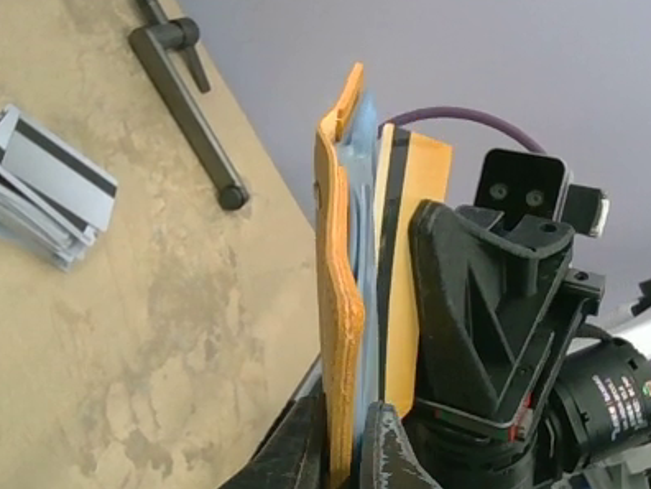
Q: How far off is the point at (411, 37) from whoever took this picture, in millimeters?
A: Its depth is about 782 mm.
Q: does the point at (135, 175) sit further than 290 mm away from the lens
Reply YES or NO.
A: YES
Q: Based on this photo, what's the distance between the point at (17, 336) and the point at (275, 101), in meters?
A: It comes to 0.467 m.
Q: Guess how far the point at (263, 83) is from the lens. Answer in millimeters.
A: It's about 860 mm away.
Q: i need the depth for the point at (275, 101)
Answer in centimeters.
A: Estimated at 86.4 cm.
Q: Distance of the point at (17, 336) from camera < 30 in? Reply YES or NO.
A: YES
